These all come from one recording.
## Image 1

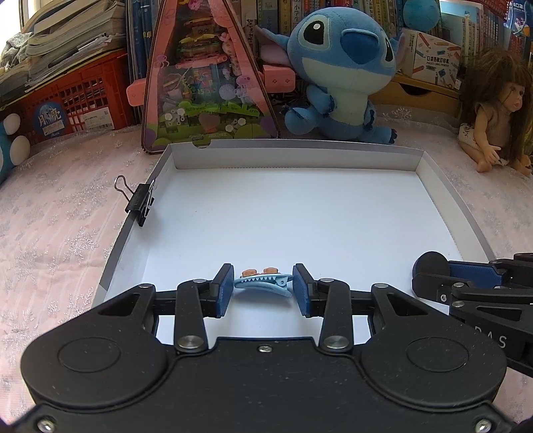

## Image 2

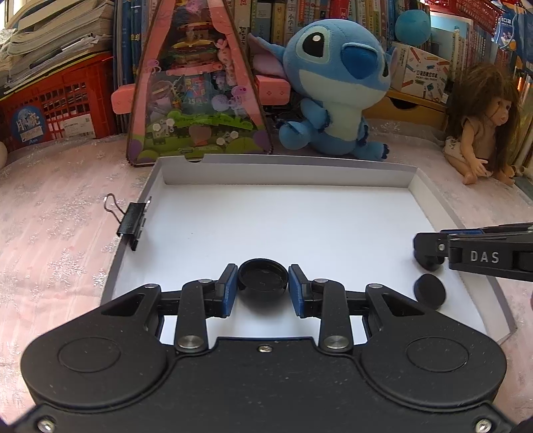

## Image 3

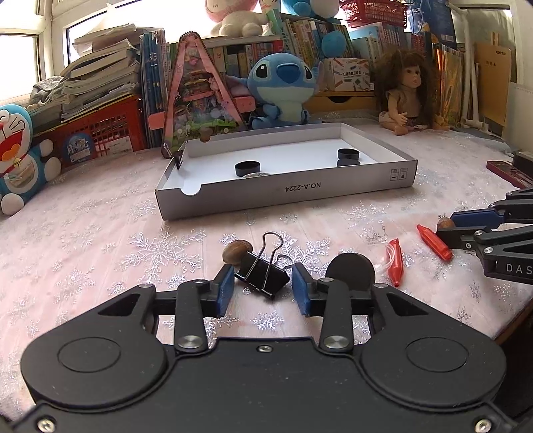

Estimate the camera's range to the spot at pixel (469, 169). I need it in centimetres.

31.3cm

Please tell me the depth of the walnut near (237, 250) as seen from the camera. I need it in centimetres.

17.8cm

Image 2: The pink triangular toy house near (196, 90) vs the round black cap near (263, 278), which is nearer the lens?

the round black cap

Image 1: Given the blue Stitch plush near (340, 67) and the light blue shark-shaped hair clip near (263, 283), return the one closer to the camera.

the light blue shark-shaped hair clip

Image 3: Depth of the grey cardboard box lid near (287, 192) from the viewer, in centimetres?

24.9cm

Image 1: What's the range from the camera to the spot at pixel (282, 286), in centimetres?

15.4cm

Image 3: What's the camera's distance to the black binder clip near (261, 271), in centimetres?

16.1cm

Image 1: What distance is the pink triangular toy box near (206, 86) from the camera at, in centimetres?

27.0cm

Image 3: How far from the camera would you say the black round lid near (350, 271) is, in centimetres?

12.8cm

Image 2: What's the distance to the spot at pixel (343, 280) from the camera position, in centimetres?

18.0cm

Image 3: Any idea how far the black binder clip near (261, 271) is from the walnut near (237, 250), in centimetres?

2.8cm

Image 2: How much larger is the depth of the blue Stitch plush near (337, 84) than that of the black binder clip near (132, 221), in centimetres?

8.6cm

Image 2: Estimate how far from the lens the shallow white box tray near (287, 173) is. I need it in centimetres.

25.6cm

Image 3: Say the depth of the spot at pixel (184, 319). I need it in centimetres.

7.0cm

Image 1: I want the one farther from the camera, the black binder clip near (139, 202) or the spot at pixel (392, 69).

the spot at pixel (392, 69)

